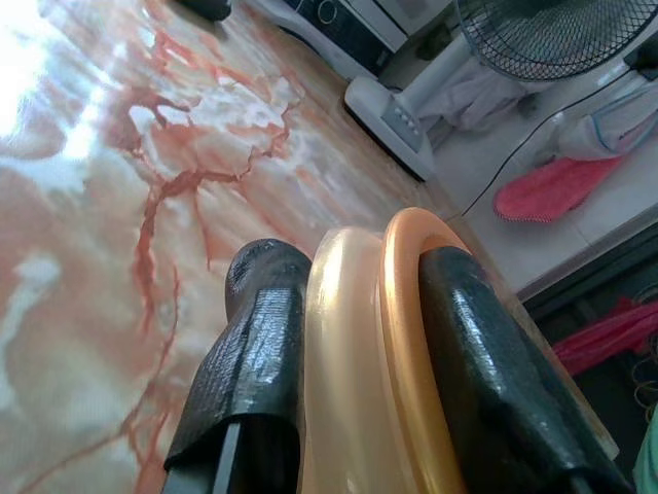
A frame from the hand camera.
Prompt: What is the distance between the camera and the point at column 48, row 408? Round it.
Response: Around 15 cm.

Prompt: What is the distance between the camera and the point at column 338, row 48? Round it.
Response: Around 104 cm.

Prompt: What is the distance between the camera and the point at column 234, row 178? Round it.
Response: Around 34 cm.

Prompt: What is the distance between the camera and the point at column 440, row 258? Round it.
Response: Around 9 cm.

Prompt: What is the distance between the camera and the point at column 518, row 198? Round it.
Response: Around 91 cm.

Prompt: What is the distance between the camera and the point at column 558, row 309? Round it.
Response: Around 95 cm.

Prompt: Estimate the true distance between the point at column 558, row 309 and the point at column 234, row 178. Round it.
Response: Around 87 cm.

Prompt: If I'm looking through this camera, how far away is the point at column 592, row 66? Round it.
Response: Around 69 cm.

